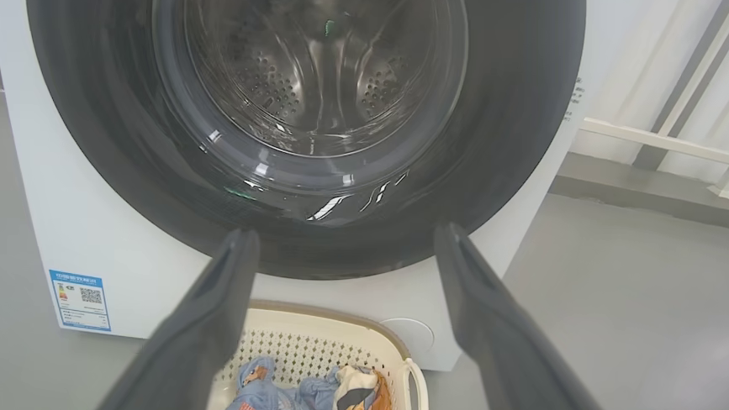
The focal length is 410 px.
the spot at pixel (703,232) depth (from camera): 123.7 centimetres
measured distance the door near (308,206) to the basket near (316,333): 20.2 centimetres
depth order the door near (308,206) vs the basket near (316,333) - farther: the basket
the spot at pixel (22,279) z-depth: 63.3 centimetres
